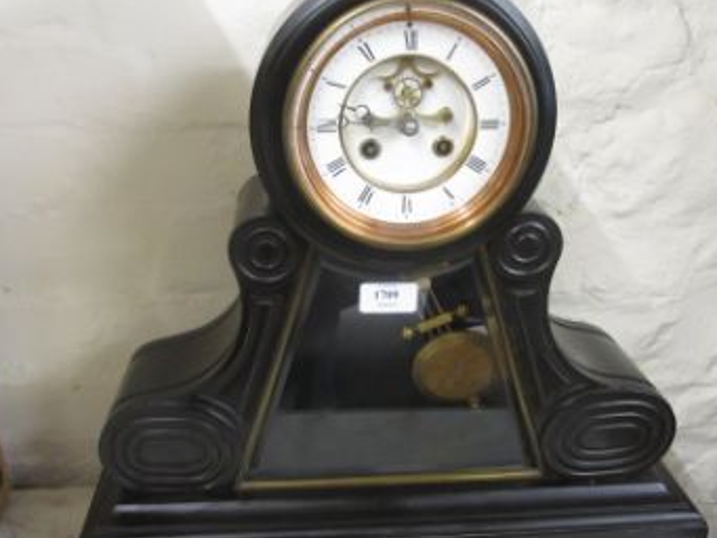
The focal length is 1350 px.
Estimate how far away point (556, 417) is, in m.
0.929
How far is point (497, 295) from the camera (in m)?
0.908
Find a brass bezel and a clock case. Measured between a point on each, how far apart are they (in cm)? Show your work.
Brass bezel: at (490, 188), depth ≈ 88.0 cm
Clock case: at (387, 457), depth ≈ 94.9 cm
Offset across the image ≈ 19.5 cm
Depth offset = 94.9 − 88.0 = 6.9 cm
Distance = √(offset across the image² + depth offset²) = √(19.5² + 6.9²) = 20.7 cm
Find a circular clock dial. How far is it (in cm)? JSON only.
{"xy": [408, 120], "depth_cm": 86.9}
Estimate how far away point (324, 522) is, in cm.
92.6
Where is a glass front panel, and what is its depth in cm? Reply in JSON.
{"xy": [394, 391], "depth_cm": 94.1}
